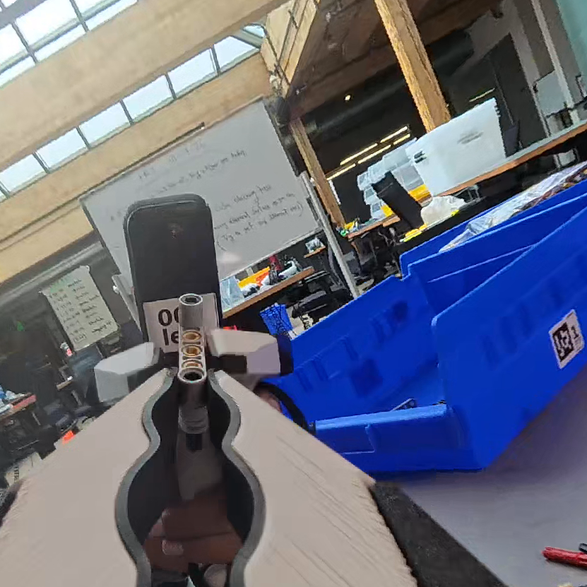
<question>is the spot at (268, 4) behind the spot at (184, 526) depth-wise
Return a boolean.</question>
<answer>true</answer>
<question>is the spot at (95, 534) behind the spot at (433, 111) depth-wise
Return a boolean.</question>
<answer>false</answer>
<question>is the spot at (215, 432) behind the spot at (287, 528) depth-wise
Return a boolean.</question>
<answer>true</answer>
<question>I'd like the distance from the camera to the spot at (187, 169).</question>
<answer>2572 millimeters</answer>
